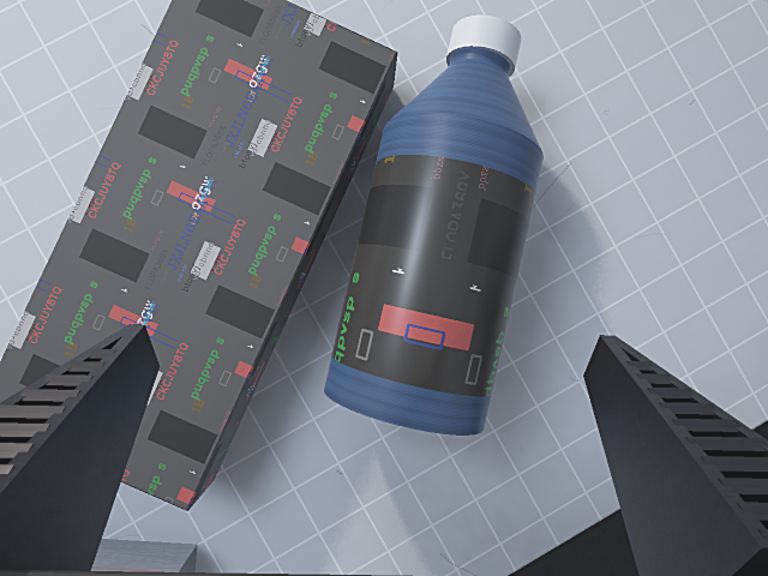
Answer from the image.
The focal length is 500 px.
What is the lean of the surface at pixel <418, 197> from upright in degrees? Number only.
64
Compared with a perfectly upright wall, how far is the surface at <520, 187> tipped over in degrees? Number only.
50
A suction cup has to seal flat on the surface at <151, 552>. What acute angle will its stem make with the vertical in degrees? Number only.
90
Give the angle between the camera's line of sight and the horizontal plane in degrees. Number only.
88
